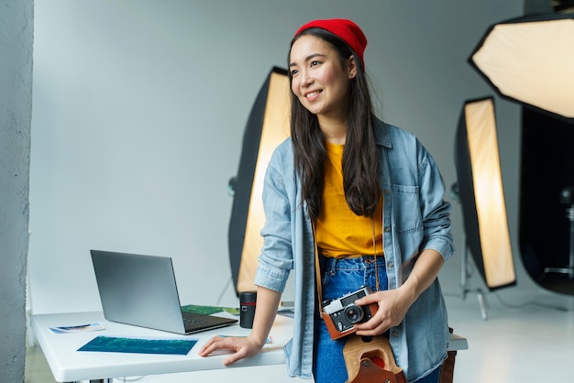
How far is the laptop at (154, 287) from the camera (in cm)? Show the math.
Edge pixels: (102, 307), (237, 320)
True span ≈ 36.2 cm
Apparent span = √((237 - 102)² + (320 - 307)²) = 136 px
Focal length ≈ 640 px
Distance from the camera = focal length · true span / apparent span = 640 · 36.2 / 136 = 170.4 cm
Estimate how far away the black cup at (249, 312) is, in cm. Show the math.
Edge pixels: (247, 291), (247, 328)
True span ≈ 10.6 cm
Apparent span = 328 - 291 = 37 px
Distance from the camera = focal length · true span / apparent span = 640 · 10.6 / 37 = 183.4 cm
